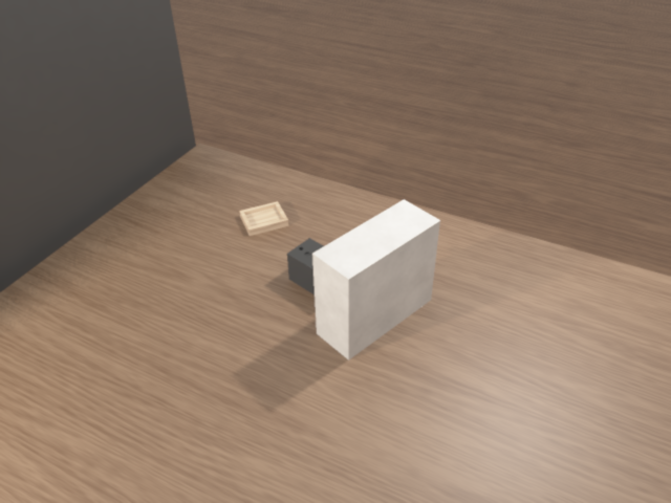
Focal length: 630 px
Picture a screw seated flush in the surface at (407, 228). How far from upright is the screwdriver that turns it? about 0 degrees
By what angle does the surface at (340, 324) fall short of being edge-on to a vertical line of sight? about 0 degrees
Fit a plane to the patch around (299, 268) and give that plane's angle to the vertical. about 0 degrees
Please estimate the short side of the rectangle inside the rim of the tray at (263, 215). about 5 cm
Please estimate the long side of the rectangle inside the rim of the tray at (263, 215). about 6 cm
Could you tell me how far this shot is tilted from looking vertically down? about 50 degrees
